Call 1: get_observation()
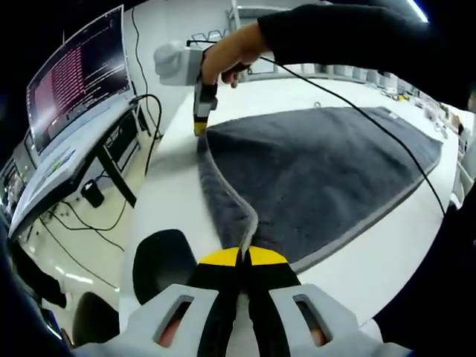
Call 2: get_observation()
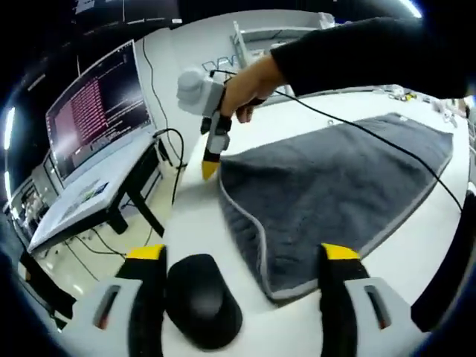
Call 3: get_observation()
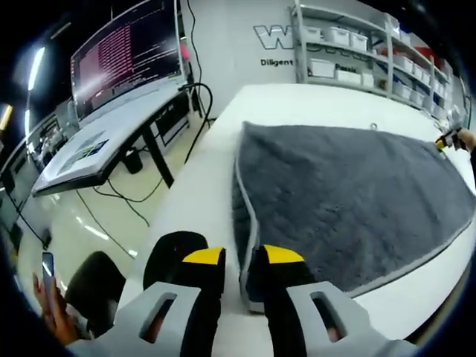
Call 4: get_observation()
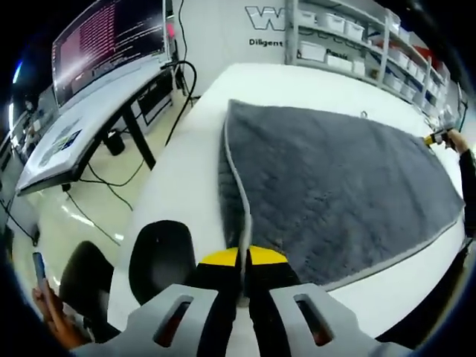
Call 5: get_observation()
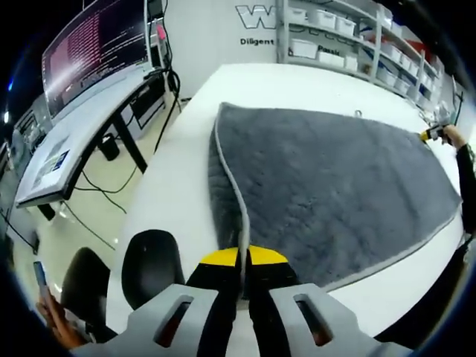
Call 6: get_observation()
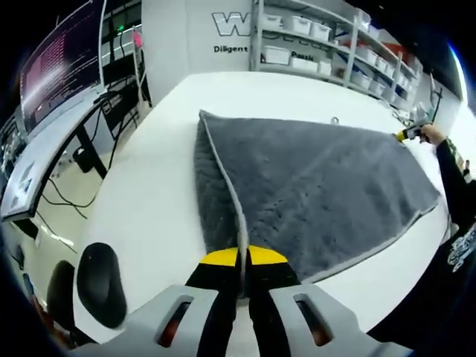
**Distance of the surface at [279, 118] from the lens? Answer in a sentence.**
The distance between the lens and the surface at [279, 118] is 0.342 m.

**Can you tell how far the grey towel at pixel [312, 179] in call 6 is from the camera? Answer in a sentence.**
The depth at the grey towel at pixel [312, 179] in call 6 is 0.179 m.

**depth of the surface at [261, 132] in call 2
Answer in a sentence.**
The distance between the lens and the surface at [261, 132] in call 2 is 0.492 m.

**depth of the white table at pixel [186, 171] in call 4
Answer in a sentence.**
The photo places the white table at pixel [186, 171] in call 4 at a depth of 0.194 m.

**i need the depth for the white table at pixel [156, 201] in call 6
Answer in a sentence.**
The camera is separated from the white table at pixel [156, 201] in call 6 by 0.177 m.

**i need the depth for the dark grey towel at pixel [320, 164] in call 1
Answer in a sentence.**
The dark grey towel at pixel [320, 164] in call 1 sits 0.196 m from the camera.

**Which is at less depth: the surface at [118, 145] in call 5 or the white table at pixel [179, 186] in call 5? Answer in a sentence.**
Comparing how far the surface at [118, 145] in call 5 and the white table at pixel [179, 186] in call 5 are from the camera, the nearer is the white table at pixel [179, 186] in call 5.

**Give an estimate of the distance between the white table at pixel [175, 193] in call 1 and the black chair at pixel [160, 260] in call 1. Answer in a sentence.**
As the crow flies, the white table at pixel [175, 193] in call 1 to the black chair at pixel [160, 260] in call 1 is 0.101 m.

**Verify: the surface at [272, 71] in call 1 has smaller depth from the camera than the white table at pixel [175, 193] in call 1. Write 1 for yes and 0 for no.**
0

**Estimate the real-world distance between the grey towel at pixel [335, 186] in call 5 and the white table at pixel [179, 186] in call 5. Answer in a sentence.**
In the real scene, the grey towel at pixel [335, 186] in call 5 and the white table at pixel [179, 186] in call 5 are separated by 0.192 m, point to point.

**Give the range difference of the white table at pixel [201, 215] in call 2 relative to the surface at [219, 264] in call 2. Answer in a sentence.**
The range offset of the white table at pixel [201, 215] in call 2 beyond the surface at [219, 264] in call 2 is 0.077 m.

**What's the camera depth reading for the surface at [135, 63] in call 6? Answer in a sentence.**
The estimated depth of the surface at [135, 63] in call 6 from the camera is 1.474 m.

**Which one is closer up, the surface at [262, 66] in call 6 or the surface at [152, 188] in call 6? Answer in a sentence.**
When the surface at [262, 66] in call 6 and the surface at [152, 188] in call 6 are compared by distance to the camera, the closer is the surface at [152, 188] in call 6.

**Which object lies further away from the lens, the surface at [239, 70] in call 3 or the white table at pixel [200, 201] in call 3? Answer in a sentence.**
Between the surface at [239, 70] in call 3 and the white table at pixel [200, 201] in call 3, the greater distance from the camera belongs to the surface at [239, 70] in call 3.

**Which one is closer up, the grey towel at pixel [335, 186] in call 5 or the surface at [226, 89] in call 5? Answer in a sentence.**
Of the surface at [226, 89] in call 5 and the grey towel at pixel [335, 186] in call 5, the one nearer the lens is the grey towel at pixel [335, 186] in call 5.

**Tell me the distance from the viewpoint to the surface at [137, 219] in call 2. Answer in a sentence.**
The z-distance from the camera to the surface at [137, 219] in call 2 is 1.688 m.

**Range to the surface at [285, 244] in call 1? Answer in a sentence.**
The camera sees the surface at [285, 244] in call 1 at a depth of 0.123 m.

